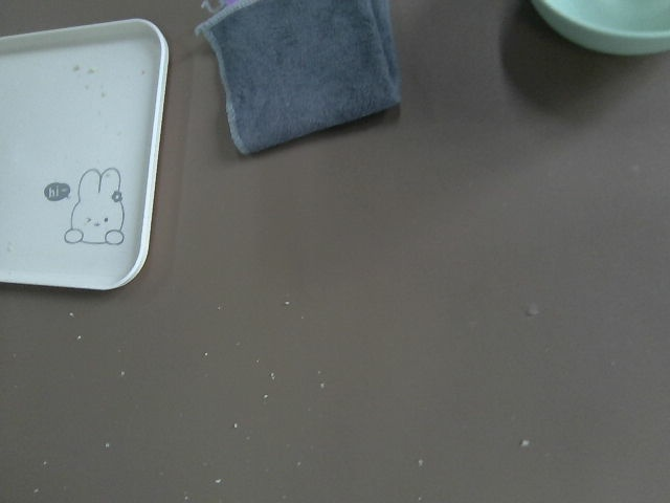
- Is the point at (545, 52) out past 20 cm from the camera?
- yes
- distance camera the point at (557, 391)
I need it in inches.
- approximately 11.0 in
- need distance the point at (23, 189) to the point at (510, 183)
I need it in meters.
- approximately 0.400 m
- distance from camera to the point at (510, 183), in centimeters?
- approximately 30.0 cm
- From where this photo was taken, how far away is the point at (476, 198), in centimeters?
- approximately 30.6 cm
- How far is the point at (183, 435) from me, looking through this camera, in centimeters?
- approximately 34.8 cm
